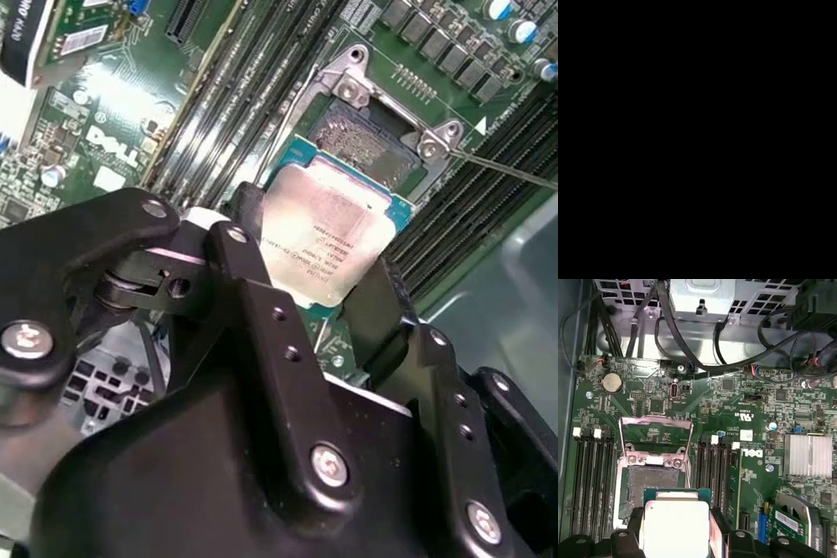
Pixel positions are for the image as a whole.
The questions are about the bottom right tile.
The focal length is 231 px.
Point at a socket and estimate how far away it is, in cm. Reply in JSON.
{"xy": [653, 482], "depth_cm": 23.5}
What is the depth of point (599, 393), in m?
0.246
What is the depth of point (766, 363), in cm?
26.4
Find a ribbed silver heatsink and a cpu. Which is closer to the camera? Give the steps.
Ribbed silver heatsink: pixel (808, 454), depth ≈ 23.1 cm
Cpu: pixel (676, 529), depth ≈ 15.0 cm
Compare the depths: 15.0 < 23.1
Closer to the camera: cpu
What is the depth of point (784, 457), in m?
0.239
